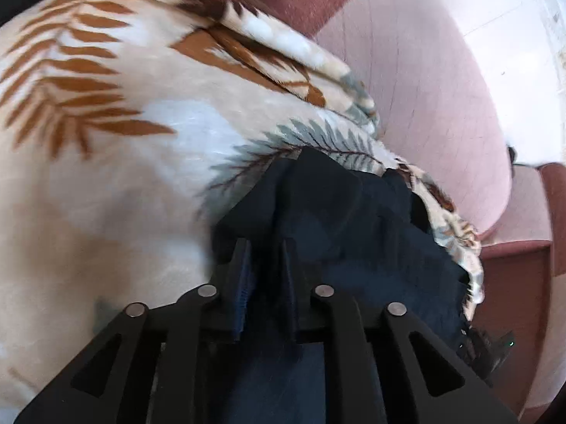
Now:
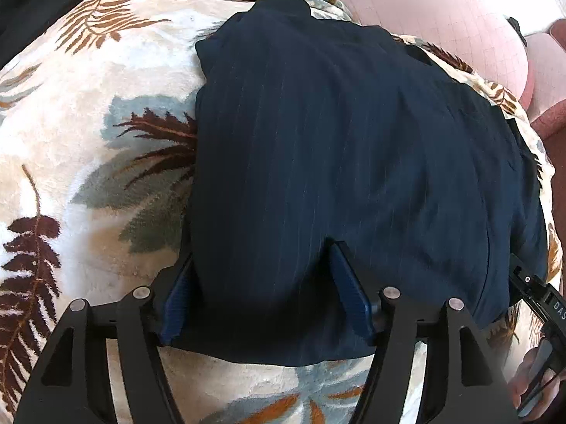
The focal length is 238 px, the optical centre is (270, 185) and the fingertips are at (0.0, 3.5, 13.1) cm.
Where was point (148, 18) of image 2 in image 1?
[141, 109]
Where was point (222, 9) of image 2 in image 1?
[249, 108]
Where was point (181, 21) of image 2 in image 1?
[189, 135]
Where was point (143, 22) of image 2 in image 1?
[130, 120]
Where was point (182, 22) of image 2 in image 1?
[190, 137]
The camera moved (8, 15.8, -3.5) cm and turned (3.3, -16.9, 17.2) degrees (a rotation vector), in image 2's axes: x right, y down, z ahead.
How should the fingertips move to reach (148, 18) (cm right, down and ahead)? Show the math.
In image 1: (141, 109)
Lens distortion: too large to triangulate
Depth ≈ 18.0 cm
Right of the camera ≈ -12.9 cm
Down from the camera ≈ -17.7 cm
Offset = (right, down, depth) - fingertips = (-12.9, -17.7, 18.0) - (0.0, 3.5, 13.1) = (-12.9, -21.2, 4.9) cm
Is that point where the fingertips would close? no
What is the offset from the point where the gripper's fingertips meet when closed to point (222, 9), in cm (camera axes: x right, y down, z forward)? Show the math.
In image 1: (249, 108)
Lens distortion: too large to triangulate
Depth ≈ 21.5 cm
Right of the camera ≈ -5.6 cm
Down from the camera ≈ -20.3 cm
Offset = (right, down, depth) - fingertips = (-5.6, -20.3, 21.5) - (0.0, 3.5, 13.1) = (-5.6, -23.8, 8.4) cm
Is that point where the fingertips would close? no
